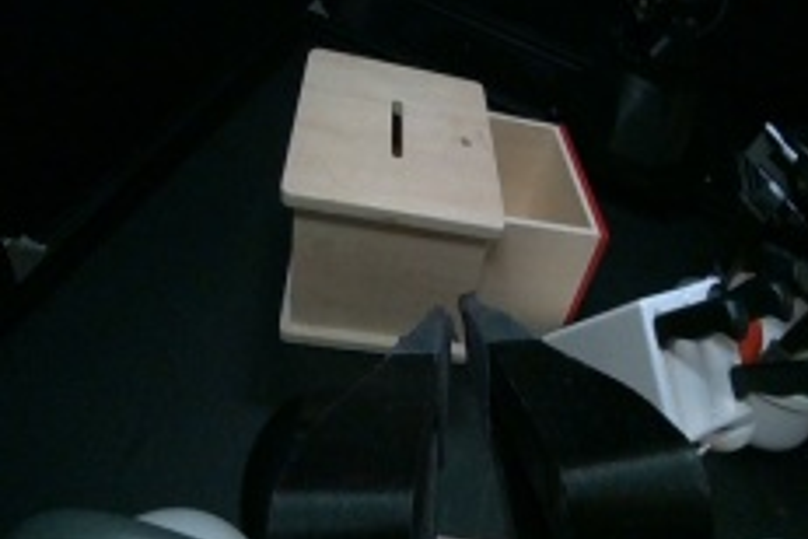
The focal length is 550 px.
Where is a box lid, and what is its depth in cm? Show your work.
Position in the image: (372, 141)
Opposite edges: (295, 126), (495, 160)
Span in the image = √((495 − 295)² + (160 − 126)²) = 203 px
Actual span ≈ 13.4 cm
Distance = focal length × actual span ÷ span in the image = 550 × 13.4 ÷ 203 = 36.3 cm
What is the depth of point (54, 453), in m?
0.324
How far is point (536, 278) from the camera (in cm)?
39.0
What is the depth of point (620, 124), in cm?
57.8
